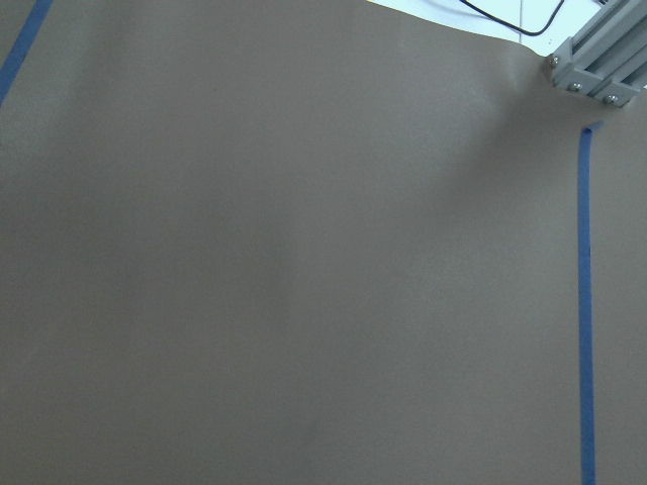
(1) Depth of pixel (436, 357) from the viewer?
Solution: 28.7 cm
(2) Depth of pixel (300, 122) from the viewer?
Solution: 31.8 cm
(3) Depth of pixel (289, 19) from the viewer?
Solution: 34.2 cm
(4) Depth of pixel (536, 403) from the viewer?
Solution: 29.2 cm
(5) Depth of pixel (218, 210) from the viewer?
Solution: 28.6 cm
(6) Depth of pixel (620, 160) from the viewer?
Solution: 37.1 cm
